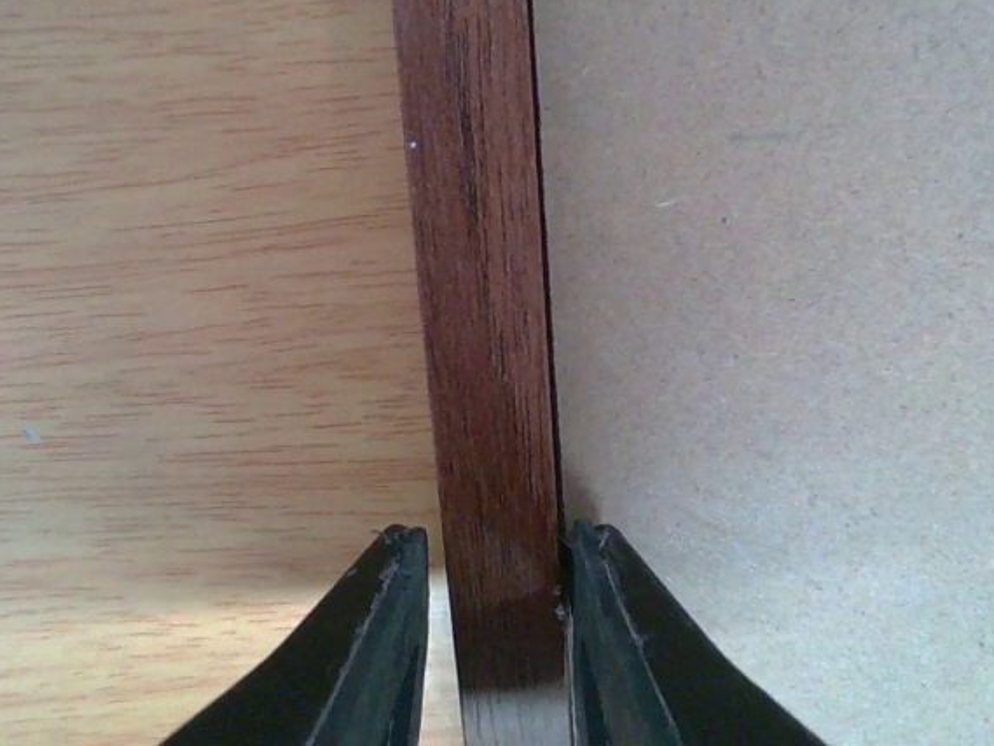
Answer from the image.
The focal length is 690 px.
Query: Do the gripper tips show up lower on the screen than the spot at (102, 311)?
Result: yes
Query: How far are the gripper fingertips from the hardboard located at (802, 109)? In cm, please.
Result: 7.4 centimetres
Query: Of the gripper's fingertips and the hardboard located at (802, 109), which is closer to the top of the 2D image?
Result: the hardboard located at (802, 109)
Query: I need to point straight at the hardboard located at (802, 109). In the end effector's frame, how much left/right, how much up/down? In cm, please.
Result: right 4.0 centimetres / up 5.8 centimetres
